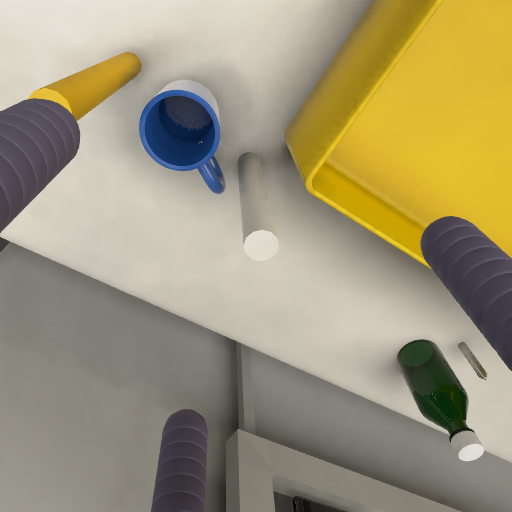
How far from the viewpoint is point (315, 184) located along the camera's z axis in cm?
30.4

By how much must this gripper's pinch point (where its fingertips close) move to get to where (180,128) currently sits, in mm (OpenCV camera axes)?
(-60, -120, 245)

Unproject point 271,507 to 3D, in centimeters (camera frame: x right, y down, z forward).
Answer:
(1.5, 24.3, 42.0)

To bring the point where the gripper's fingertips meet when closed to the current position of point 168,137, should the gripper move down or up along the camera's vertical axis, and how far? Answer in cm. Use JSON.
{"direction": "up", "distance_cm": 11.1}

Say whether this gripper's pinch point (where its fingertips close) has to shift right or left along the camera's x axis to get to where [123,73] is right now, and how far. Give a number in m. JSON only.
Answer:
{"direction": "left", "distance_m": 0.084}

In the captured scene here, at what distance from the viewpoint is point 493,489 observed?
793 mm

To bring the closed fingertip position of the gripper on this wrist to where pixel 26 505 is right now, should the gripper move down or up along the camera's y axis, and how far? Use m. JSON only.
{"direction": "down", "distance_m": 0.200}

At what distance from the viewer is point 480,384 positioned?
58.0cm

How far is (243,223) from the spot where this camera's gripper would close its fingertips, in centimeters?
15.0

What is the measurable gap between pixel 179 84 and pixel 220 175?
0.082 metres

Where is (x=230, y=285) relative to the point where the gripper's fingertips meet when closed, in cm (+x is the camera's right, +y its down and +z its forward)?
(-2.1, 2.6, 33.7)

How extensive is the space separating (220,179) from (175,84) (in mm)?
84

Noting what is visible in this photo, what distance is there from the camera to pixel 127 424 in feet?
1.557

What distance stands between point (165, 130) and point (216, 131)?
3.19 inches

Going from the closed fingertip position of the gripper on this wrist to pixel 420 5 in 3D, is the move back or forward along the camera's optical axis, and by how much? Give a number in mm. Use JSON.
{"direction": "forward", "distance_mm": 114}

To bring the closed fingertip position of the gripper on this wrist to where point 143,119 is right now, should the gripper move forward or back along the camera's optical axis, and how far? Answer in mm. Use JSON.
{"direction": "forward", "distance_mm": 177}

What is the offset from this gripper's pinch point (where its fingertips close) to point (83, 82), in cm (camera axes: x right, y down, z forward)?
(-8.2, -9.7, 8.6)

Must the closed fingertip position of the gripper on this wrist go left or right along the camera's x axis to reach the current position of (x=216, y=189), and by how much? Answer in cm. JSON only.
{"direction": "left", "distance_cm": 2.5}

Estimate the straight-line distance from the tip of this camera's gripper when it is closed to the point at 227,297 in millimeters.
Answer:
348

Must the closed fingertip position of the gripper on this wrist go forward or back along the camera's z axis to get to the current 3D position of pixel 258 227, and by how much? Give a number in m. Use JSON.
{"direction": "forward", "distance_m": 0.126}
